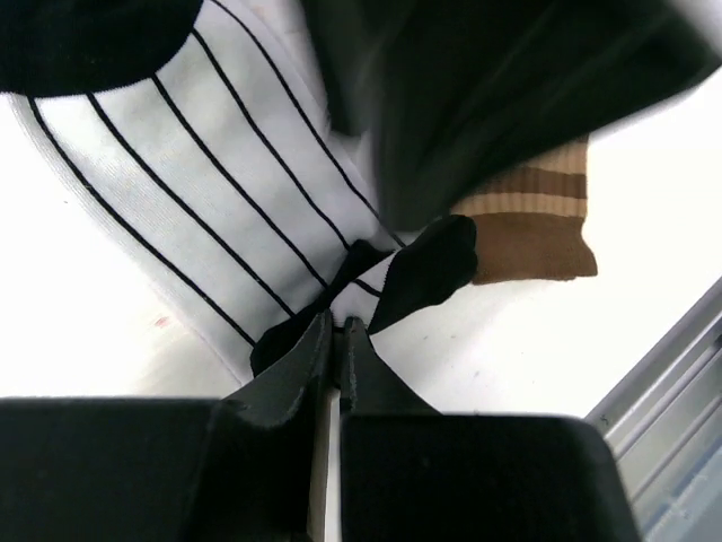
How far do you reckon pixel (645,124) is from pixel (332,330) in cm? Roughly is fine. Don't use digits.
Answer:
Twenty centimetres.
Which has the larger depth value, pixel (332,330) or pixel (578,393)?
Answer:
Pixel (578,393).
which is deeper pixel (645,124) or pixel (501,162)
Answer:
Pixel (645,124).
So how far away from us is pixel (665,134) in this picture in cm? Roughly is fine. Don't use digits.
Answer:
Twenty-three centimetres.
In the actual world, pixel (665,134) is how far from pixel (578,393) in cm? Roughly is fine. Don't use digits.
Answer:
Fourteen centimetres.
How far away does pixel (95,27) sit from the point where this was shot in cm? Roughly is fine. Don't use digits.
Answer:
Thirteen centimetres.
